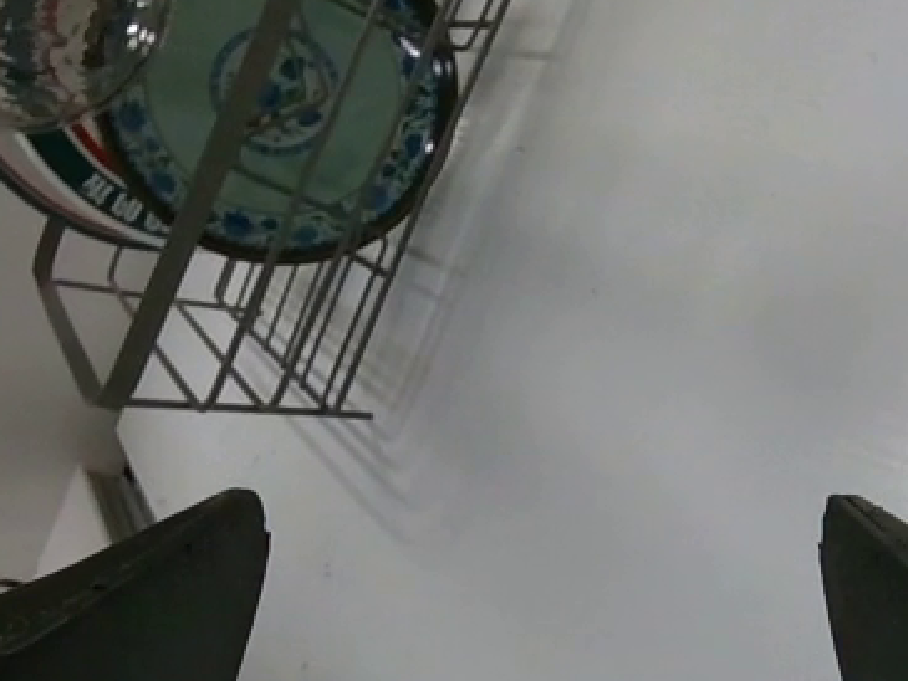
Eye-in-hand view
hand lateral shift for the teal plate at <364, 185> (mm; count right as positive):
-86
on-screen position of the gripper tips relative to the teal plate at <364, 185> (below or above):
below
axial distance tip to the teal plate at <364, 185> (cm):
25.1
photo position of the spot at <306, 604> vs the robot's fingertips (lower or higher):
lower
